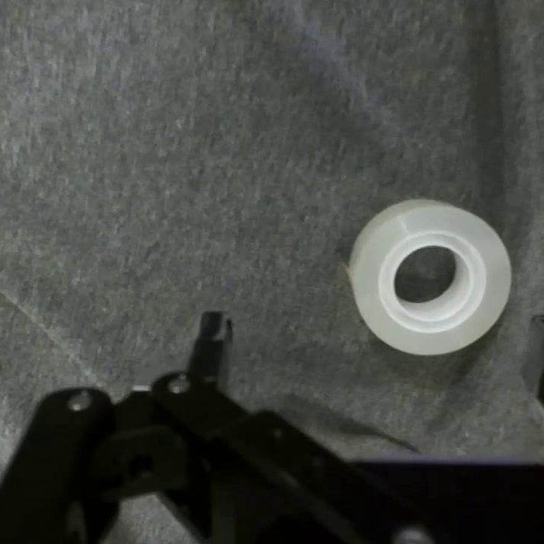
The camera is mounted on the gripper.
Any idea how wide the white tape near 432,331 is?
Approx. 5.8 centimeters
So how far away from us is the white tape near 432,331 in this picture?
Approx. 20.2 centimeters
